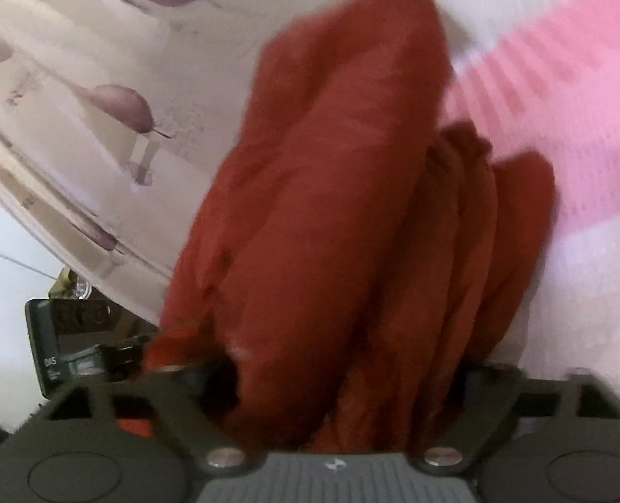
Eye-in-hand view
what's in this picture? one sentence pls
A bunched-up reddish-brown cloth sits right in front of a dark gripper, with a pink and white fabric behind it.
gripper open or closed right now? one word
Open
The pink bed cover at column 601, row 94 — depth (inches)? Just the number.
6.8
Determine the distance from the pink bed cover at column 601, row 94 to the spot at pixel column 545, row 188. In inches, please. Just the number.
4.9
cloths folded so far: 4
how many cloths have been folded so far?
4 cloths have been folded so far.
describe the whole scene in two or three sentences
A crumpled rust-red cloth fills the middle of the view, just above the dark grey gripper at the bottom edge. Pink and white fabric lies on the right, and a pale surface with a purplish printed pattern curves across the upper left. A black device is partly visible at the lower left.
